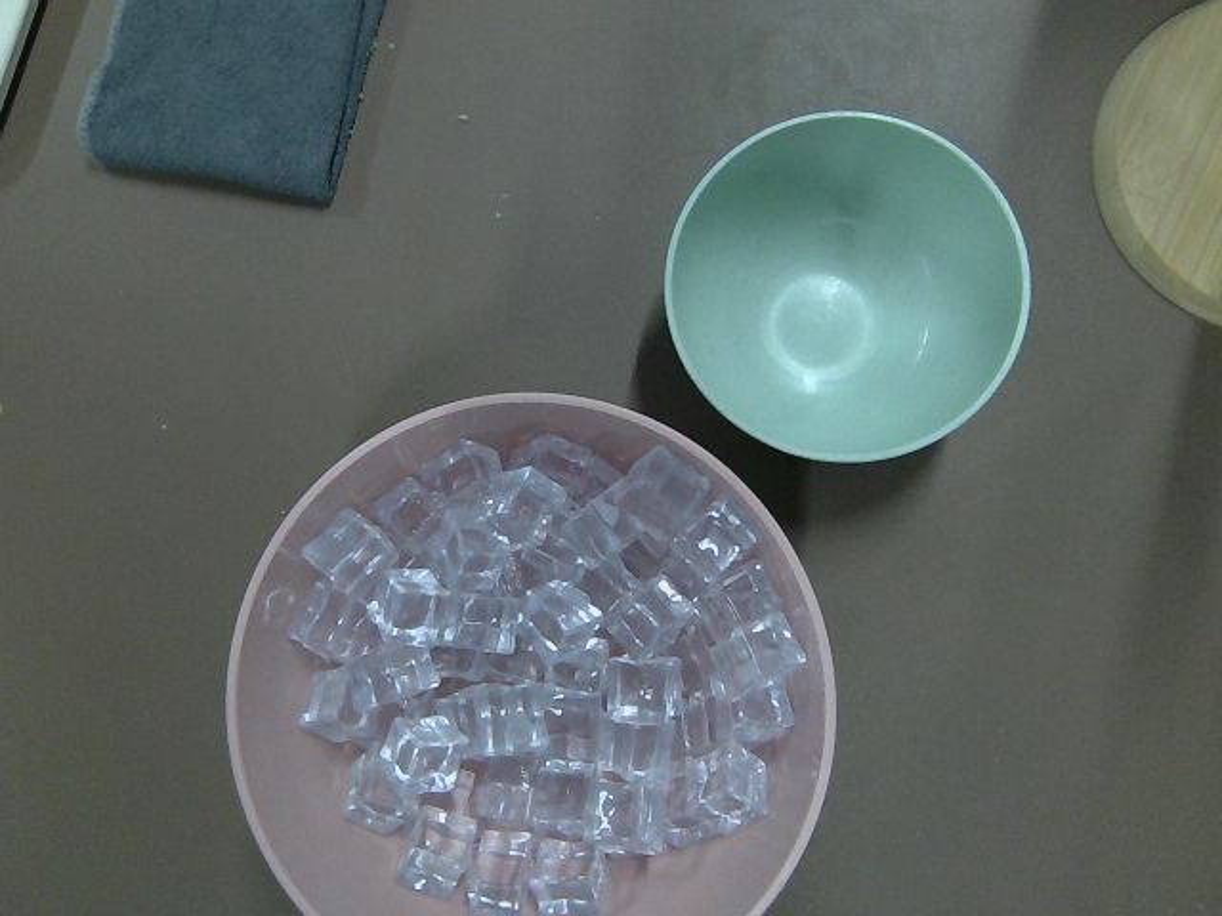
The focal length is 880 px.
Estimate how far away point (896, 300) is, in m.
0.374
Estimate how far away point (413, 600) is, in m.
0.323
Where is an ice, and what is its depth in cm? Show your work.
Pixel: (440, 844)
Edges: (405, 842), (469, 862)
Size in pixels = √((469 − 405)² + (862 − 842)²) = 67 px
Actual size ≈ 2.5 cm
Distance from the camera = focal length × actual size / size in pixels = 880 × 2.5 / 67 = 32.8 cm
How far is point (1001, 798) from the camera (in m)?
0.361
